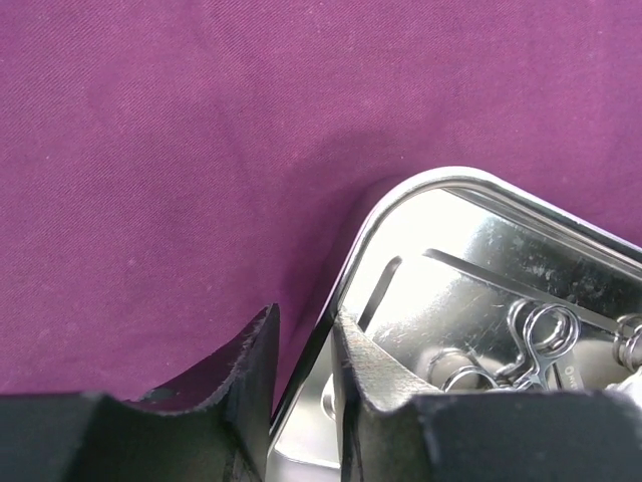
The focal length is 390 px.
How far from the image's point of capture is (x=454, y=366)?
17.1cm

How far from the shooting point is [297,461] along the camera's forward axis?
0.586ft

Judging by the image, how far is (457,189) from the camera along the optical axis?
0.502ft

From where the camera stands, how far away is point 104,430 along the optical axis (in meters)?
0.036

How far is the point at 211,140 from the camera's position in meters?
0.138

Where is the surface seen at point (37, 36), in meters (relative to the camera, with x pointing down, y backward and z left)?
(-0.065, -0.122, 0.091)

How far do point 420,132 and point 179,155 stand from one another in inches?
3.52

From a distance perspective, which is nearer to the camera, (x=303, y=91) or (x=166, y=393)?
(x=166, y=393)

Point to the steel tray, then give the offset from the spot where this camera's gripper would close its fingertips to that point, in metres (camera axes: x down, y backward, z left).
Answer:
[441,186], offset (-0.047, -0.001, -0.052)

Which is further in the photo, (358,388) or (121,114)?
(121,114)

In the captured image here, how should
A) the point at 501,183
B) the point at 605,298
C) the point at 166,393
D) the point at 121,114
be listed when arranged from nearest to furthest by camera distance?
1. the point at 166,393
2. the point at 121,114
3. the point at 501,183
4. the point at 605,298

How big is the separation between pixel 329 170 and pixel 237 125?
37 millimetres

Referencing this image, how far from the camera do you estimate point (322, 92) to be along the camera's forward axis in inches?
5.48

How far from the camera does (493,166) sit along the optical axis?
0.157m

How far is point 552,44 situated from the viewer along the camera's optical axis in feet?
0.481

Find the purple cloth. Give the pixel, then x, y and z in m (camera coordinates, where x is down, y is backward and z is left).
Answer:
[150,151], at (-0.033, -0.137, 0.062)

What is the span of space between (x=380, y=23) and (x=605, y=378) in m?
0.192

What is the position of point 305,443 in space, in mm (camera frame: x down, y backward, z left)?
(90, -176, 10)

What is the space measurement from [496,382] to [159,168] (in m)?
0.166
